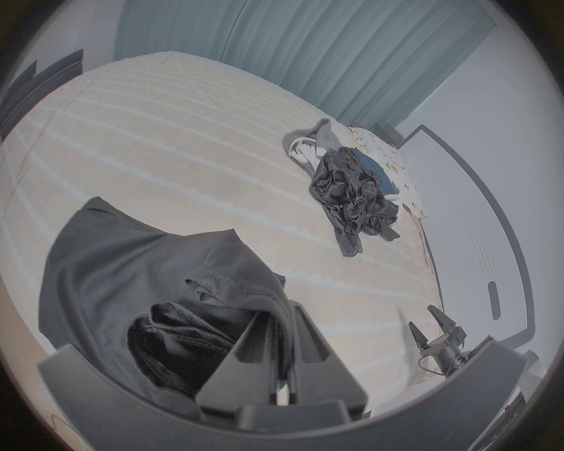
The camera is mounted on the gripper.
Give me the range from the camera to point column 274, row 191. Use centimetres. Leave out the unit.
28.7
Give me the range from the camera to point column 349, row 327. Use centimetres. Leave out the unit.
21.9
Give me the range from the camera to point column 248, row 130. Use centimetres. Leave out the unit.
35.5
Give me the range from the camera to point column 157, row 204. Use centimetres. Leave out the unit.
17.5
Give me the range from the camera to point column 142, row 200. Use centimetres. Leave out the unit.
16.6
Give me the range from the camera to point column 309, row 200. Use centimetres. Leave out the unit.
32.1
